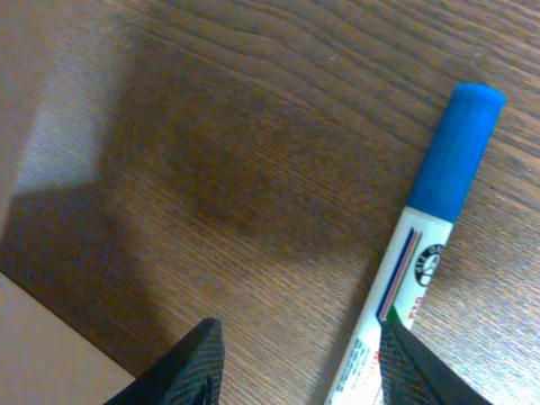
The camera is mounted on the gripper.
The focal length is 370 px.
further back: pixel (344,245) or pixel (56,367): Pixel (56,367)
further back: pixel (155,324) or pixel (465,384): Pixel (155,324)
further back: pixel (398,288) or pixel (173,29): Pixel (173,29)
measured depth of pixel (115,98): 6.4 inches
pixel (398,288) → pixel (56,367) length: 6.3 inches
